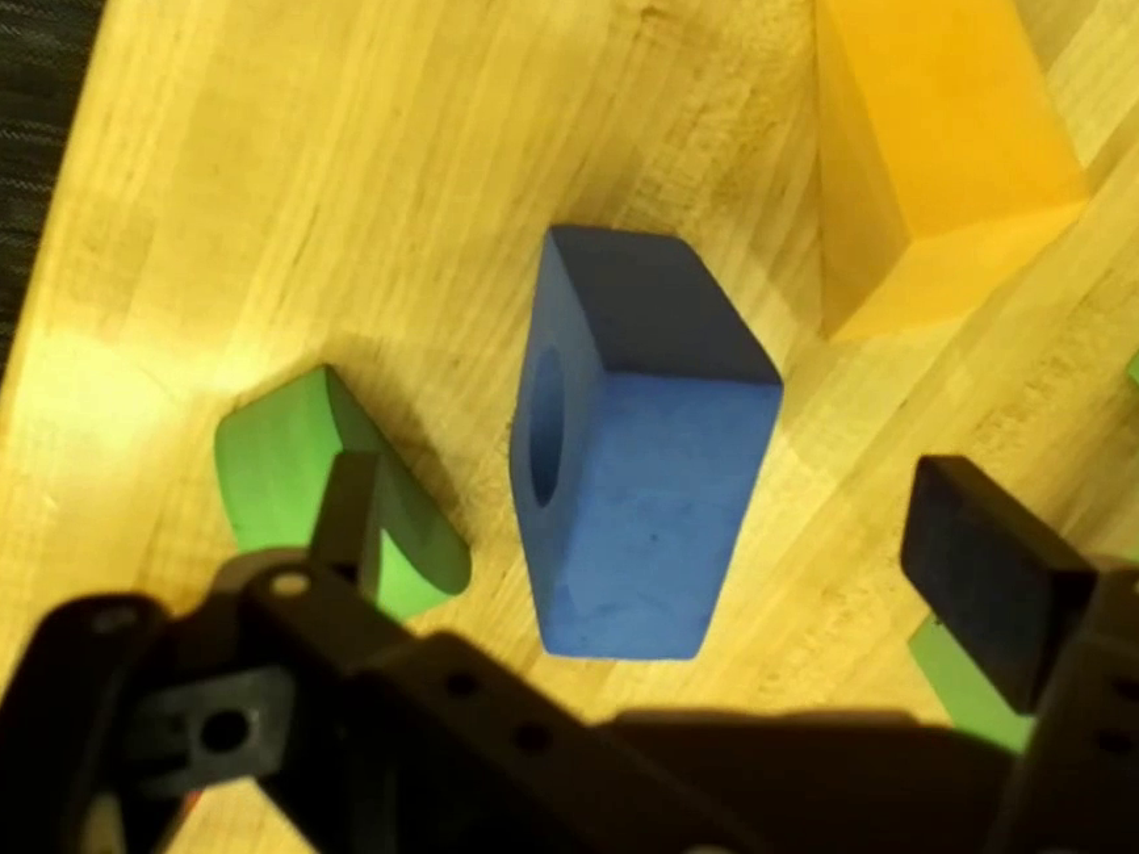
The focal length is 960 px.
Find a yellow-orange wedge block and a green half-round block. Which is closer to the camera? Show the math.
Yellow-orange wedge block: at (942, 105), depth: about 20.4 cm
Green half-round block: at (280, 459), depth: about 24.8 cm
Compare the depths: 20.4 < 24.8
Answer: yellow-orange wedge block
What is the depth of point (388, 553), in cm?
24.5
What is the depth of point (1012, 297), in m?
0.265
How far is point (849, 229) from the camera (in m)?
0.233
